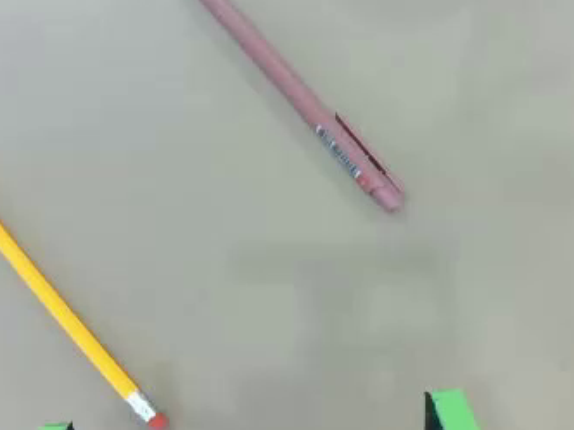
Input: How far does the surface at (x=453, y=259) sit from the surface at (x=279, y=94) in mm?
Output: 100 mm
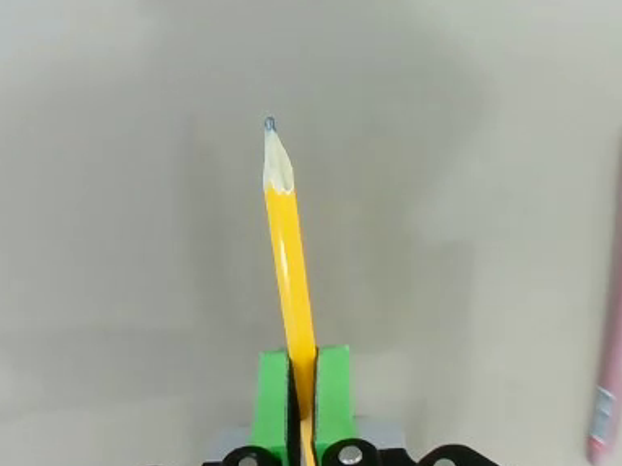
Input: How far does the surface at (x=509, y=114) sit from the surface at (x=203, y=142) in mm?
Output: 83 mm
